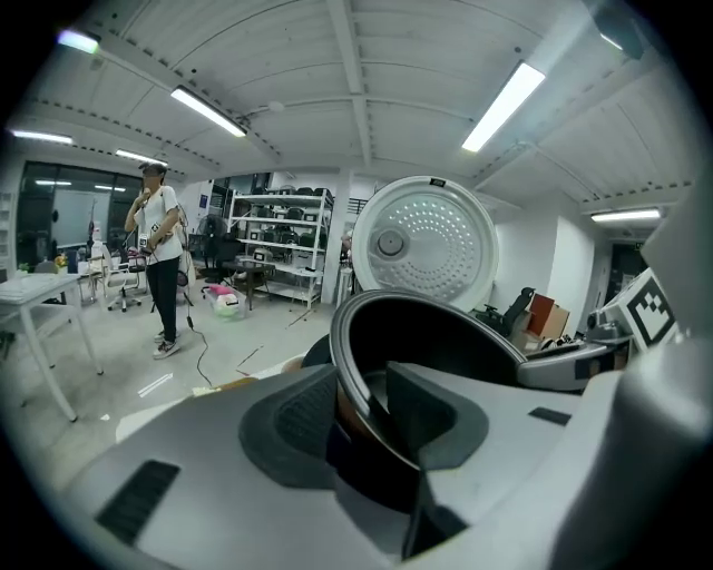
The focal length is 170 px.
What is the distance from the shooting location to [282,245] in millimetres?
2613

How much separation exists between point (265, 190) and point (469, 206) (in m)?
3.546

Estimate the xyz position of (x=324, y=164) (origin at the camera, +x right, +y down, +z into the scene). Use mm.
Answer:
(-671, -2245, 2740)

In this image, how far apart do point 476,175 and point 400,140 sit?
1.527 metres

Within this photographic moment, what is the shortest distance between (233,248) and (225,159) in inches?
91.73

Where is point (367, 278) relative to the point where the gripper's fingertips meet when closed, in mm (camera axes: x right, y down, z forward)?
(3, -61, 181)

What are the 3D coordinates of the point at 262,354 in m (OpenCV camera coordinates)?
(-0.942, 0.685, 1.414)

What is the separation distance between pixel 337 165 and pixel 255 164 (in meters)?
1.931

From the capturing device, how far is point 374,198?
27.2 cm

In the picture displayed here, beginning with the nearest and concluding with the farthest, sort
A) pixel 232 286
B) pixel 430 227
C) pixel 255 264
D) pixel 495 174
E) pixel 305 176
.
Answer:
pixel 430 227 < pixel 495 174 < pixel 232 286 < pixel 255 264 < pixel 305 176

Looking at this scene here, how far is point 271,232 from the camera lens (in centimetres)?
272.7

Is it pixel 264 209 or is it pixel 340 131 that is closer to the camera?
pixel 340 131

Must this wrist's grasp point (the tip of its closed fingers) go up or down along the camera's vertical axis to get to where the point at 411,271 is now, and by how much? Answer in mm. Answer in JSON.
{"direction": "up", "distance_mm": 75}

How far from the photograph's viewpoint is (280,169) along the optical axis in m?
2.952

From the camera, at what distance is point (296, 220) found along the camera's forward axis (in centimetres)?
259.2

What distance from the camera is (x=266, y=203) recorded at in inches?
114.54

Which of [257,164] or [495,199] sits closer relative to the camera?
[495,199]

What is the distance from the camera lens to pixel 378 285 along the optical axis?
0.970 ft

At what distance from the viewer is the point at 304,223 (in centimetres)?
258.2

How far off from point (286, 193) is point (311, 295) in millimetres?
1877

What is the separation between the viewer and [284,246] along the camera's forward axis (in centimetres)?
260.4

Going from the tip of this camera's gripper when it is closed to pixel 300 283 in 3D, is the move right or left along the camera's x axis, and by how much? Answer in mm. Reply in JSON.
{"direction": "left", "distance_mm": 1169}

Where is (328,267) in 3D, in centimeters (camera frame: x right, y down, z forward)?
(-59.3, -28.9, 303.6)

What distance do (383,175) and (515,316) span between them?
3.165 metres

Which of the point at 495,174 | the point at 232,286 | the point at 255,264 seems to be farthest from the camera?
the point at 255,264

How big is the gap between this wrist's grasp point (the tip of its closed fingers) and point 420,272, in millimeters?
216

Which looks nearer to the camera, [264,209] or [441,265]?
[441,265]
